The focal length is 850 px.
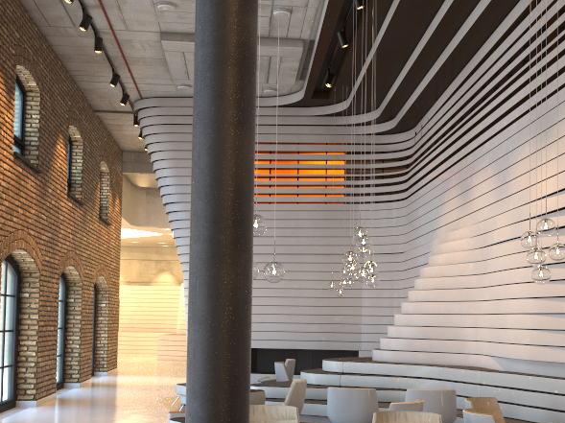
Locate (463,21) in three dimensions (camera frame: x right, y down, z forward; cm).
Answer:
(247, -257, 1160)

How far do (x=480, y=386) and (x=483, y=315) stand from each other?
1103 mm

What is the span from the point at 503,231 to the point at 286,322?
7.92 m

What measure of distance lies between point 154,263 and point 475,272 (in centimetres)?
2835

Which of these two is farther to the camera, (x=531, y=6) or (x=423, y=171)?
(x=423, y=171)

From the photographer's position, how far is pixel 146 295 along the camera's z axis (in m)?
36.1

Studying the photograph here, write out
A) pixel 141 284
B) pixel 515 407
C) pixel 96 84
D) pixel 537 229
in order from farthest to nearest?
pixel 141 284 > pixel 96 84 > pixel 515 407 > pixel 537 229

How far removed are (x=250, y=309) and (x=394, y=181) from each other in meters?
12.4

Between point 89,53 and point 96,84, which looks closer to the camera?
point 89,53

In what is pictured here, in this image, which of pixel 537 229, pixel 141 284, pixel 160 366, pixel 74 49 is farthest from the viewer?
pixel 141 284

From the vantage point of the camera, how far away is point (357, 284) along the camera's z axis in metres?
17.3

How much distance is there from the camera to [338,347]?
17.2 m

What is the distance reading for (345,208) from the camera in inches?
689

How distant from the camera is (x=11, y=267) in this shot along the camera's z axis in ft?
45.3

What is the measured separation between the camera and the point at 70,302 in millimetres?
18147

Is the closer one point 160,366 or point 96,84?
point 96,84

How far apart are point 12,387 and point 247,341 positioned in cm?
1012

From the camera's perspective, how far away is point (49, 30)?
14.2 metres

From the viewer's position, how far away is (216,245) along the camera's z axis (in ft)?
16.0

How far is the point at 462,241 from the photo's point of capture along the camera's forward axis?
471 inches

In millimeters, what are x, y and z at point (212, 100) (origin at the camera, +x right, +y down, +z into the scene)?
(-403, -641, 5002)

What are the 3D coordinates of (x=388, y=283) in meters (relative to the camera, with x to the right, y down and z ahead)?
(2.14, 1.46, 16.98)

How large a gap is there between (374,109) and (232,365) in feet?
42.3
